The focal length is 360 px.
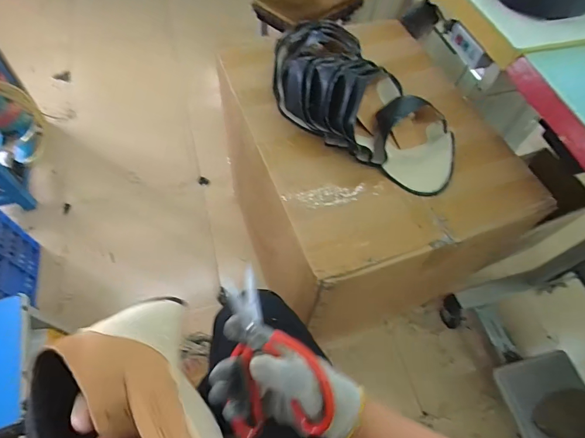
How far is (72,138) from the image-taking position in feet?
4.715

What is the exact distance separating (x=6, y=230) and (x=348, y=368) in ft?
3.551

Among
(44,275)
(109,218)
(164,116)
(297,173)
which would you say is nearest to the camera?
(297,173)

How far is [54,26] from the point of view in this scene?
176.2cm

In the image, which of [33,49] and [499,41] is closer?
[499,41]

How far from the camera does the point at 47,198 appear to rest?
127.5 cm

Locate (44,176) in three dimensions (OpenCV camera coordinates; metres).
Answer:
(-0.918, -0.159, 1.319)

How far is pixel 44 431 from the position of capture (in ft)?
0.652

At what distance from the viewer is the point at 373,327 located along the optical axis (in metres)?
1.069

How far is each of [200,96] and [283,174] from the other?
43.22 inches

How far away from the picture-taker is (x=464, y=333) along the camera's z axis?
113.7 centimetres

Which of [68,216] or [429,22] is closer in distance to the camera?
[429,22]

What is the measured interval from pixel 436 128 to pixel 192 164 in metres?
0.978

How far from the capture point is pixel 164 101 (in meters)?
1.590

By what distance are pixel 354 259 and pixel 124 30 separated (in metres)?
1.925

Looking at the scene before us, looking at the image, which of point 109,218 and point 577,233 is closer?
point 577,233

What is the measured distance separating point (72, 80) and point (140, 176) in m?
0.651

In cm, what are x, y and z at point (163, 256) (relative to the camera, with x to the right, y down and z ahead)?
(-43.7, 12.8, 120.5)

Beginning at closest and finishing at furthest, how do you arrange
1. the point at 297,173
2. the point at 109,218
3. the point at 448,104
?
1. the point at 297,173
2. the point at 448,104
3. the point at 109,218

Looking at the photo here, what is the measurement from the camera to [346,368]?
1050 mm

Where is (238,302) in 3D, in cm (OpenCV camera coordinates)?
(-6.0, 9.2, 39.4)

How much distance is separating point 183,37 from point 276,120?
4.913 feet

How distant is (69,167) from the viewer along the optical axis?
1357mm
